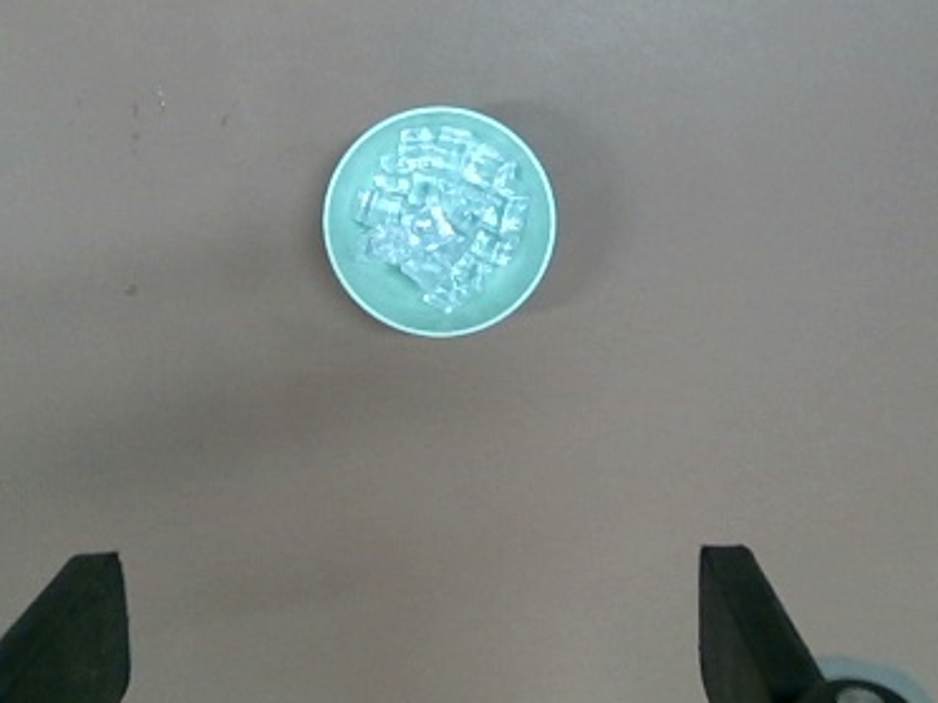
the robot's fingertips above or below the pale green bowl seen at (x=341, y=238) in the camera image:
below
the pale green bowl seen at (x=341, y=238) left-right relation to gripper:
left
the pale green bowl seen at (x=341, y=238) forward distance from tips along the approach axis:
42.1 centimetres
